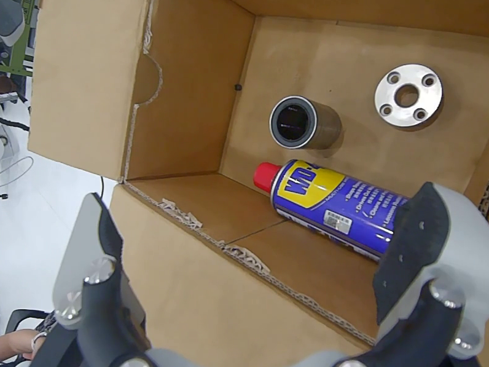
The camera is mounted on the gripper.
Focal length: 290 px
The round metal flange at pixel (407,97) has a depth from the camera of 28.5 cm.
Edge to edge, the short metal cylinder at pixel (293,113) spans 4.7 cm.
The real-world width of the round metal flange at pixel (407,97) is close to 5.9 cm.
